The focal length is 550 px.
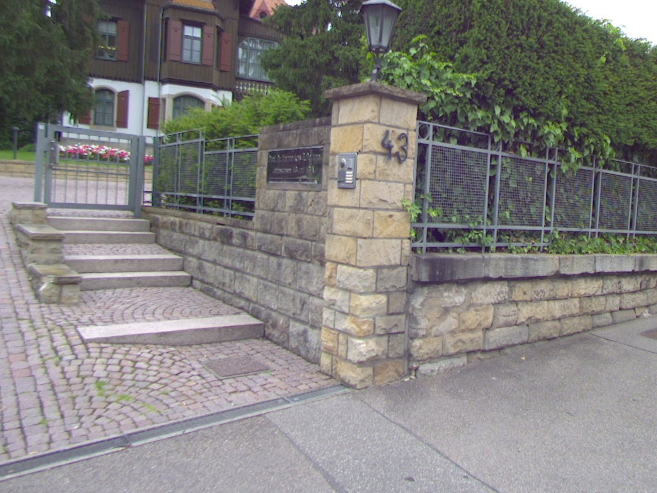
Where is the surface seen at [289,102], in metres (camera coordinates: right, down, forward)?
(-0.41, -1.48, 5.87)

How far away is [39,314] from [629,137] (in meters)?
6.06

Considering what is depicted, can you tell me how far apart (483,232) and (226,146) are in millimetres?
3324

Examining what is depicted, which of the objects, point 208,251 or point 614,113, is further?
point 208,251

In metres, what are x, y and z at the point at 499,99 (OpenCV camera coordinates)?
(1.50, -1.24, 4.61)

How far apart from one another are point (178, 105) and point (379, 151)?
28.7 m

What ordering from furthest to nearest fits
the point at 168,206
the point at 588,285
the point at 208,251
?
the point at 168,206 → the point at 208,251 → the point at 588,285

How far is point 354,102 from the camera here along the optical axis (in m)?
4.03

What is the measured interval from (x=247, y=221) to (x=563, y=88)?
3.38 meters

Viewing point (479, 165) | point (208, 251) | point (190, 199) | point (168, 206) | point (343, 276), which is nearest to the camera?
point (343, 276)

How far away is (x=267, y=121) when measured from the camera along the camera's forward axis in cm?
576

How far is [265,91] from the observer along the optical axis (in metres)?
6.07

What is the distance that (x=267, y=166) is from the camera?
5.32 metres

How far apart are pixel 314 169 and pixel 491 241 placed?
1.67m

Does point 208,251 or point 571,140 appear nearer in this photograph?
point 571,140

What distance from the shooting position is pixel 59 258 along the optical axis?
610cm

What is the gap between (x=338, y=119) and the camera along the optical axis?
13.7 ft

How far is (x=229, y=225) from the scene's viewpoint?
606 centimetres

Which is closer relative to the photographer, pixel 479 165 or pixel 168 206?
pixel 479 165

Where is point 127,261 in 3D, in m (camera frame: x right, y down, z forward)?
(-2.34, 0.15, 6.79)

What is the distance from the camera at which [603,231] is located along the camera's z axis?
19.4ft

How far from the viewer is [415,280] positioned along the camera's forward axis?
417 centimetres

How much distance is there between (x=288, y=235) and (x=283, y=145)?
0.79 m
